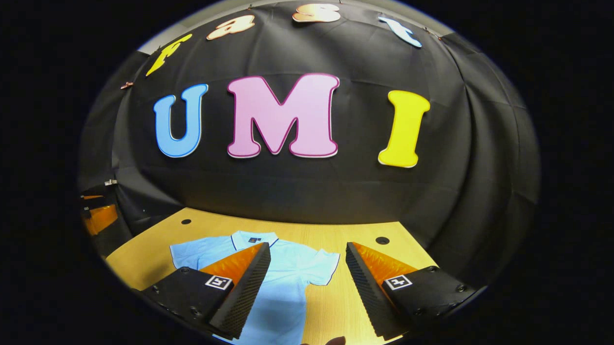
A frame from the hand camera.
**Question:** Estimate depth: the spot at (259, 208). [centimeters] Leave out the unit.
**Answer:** 59.3

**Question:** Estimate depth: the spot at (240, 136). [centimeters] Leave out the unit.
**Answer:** 47.2

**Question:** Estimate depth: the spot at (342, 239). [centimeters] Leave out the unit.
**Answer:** 49.6

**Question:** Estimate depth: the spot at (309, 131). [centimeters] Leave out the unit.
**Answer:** 46.8

